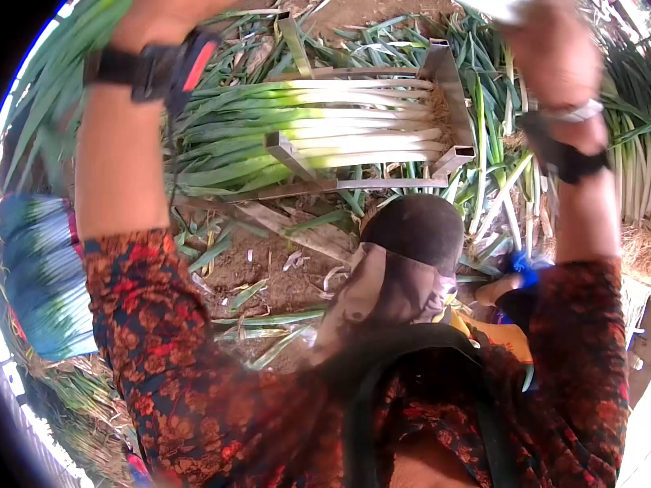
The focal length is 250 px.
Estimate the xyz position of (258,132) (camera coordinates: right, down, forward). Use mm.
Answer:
(-164, -263, 541)

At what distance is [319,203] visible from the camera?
0.765 m

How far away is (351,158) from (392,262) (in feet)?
1.011

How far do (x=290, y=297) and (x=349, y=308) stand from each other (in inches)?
19.46

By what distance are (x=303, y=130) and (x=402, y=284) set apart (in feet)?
1.372

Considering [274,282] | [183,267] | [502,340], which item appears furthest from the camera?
[274,282]

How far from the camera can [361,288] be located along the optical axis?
337 mm

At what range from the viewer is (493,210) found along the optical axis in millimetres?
665

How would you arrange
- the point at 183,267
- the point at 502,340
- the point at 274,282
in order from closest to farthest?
the point at 183,267, the point at 502,340, the point at 274,282

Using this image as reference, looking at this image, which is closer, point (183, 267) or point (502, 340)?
point (183, 267)

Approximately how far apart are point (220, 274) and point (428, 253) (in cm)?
75.7

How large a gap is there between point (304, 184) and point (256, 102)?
0.826ft

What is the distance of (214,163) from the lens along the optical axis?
553 mm

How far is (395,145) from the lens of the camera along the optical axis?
0.504m

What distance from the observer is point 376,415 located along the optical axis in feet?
0.562

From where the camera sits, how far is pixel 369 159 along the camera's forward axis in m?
0.527

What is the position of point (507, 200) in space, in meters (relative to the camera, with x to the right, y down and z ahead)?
(0.579, -0.148, 0.641)

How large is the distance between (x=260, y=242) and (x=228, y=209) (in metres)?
0.164

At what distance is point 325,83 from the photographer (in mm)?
516

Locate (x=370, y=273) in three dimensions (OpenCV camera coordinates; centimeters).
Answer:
(6.0, 3.9, 33.1)

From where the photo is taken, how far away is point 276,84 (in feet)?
1.729

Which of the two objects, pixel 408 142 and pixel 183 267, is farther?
pixel 408 142
